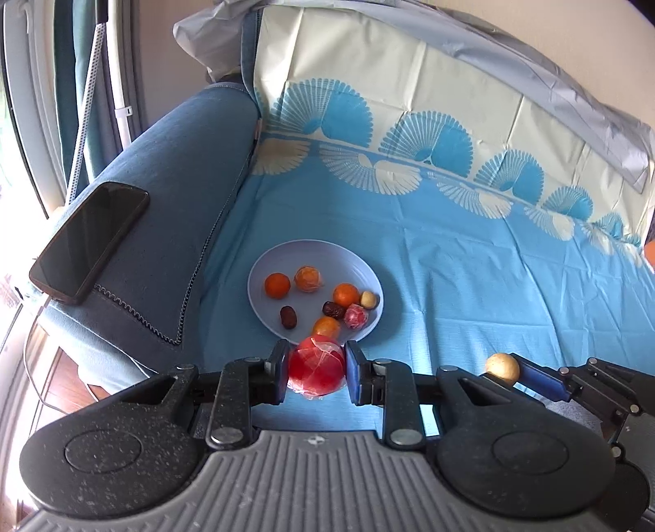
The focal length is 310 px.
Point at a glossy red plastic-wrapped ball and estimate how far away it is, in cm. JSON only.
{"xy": [316, 370], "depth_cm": 13.4}
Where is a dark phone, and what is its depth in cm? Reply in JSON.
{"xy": [88, 242], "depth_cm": 23.9}
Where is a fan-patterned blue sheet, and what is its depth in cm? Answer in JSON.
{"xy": [470, 266], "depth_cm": 55.2}
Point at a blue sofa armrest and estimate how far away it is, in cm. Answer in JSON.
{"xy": [176, 196], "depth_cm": 35.2}
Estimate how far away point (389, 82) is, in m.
0.618
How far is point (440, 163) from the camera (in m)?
0.742
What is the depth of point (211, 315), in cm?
38.3
